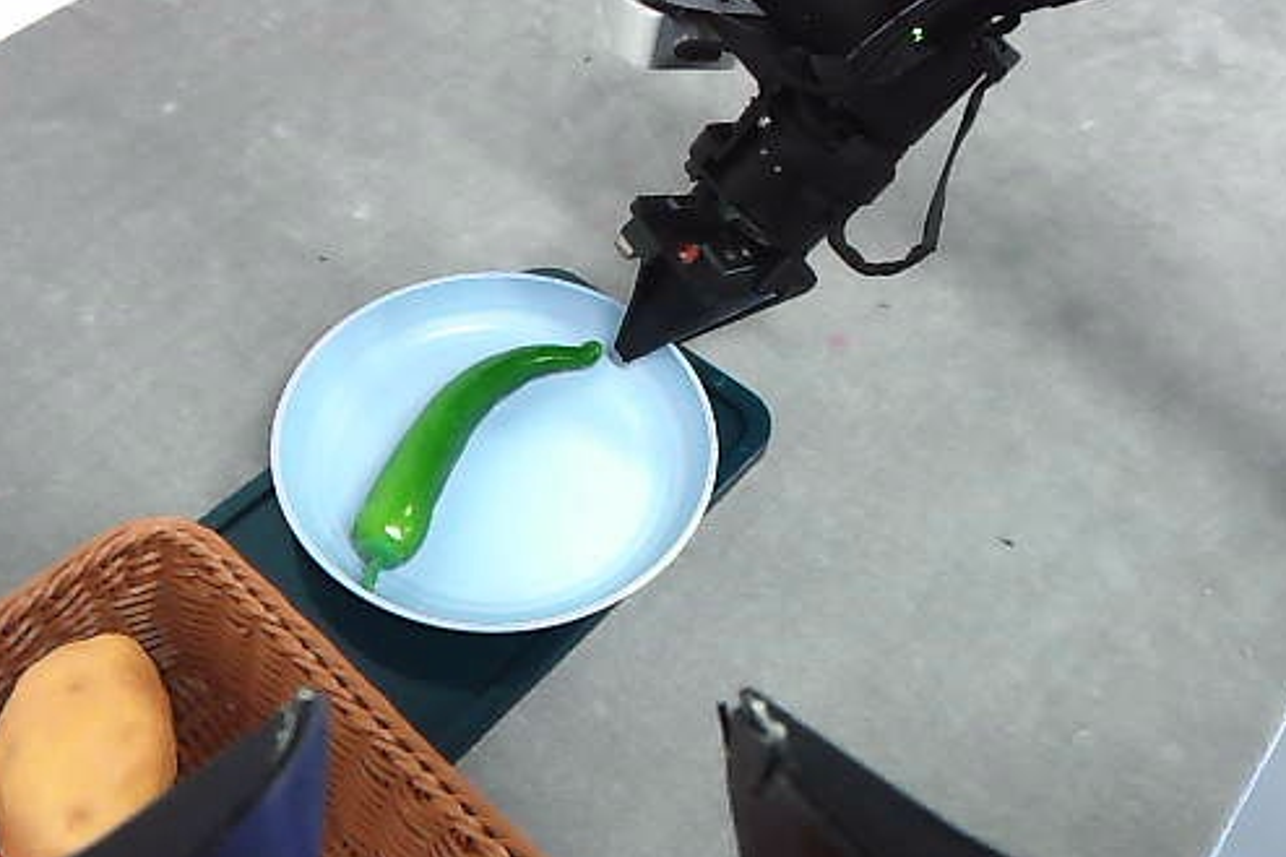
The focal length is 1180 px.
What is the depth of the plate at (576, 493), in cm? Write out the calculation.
Real size ≈ 20.2 cm
Opposite edges: (272, 453), (717, 453)
Size in pixels = 717 - 272 = 445 px
Distance from the camera = focal length * real size / size in pixels = 1180 * 20.2 / 445 = 53.6 cm
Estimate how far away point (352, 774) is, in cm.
43.1
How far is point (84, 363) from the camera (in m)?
0.59
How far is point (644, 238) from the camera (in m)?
0.53
